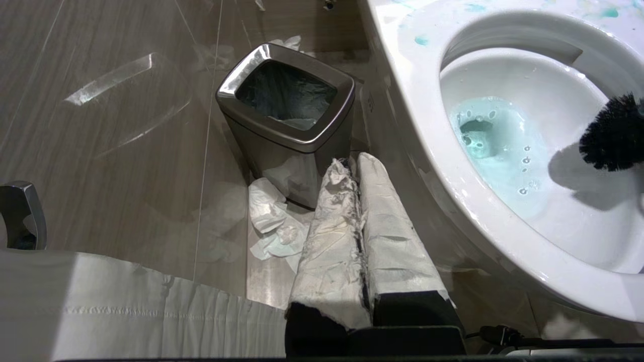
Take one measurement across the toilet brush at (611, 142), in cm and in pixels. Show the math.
Actual span ~ 10.9 cm
Edge pixels: (611, 98), (611, 171)
Span in pixels = 171 - 98 = 73 px
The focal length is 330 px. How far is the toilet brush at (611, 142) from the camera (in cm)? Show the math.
Distance from the camera = focal length * actual span / span in pixels = 330 * 10.9 / 73 = 49.3 cm
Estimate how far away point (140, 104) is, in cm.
34.7
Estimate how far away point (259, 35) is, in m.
0.993
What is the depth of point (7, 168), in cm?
19.3
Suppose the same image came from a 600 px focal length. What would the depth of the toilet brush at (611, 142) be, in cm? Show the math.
Distance from the camera = focal length * actual span / span in pixels = 600 * 10.9 / 73 = 89.6 cm
